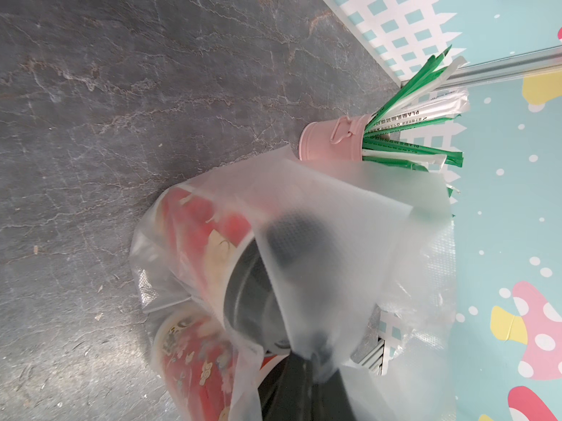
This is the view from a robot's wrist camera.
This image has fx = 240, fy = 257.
### Is the robot's tool lined up with the pink straw pot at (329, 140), allowing 2 in of error?
Options: No | Yes
Yes

### how far ahead along the gripper direction is the pink straw pot
Options: 23.7 in | 11.4 in
11.4 in

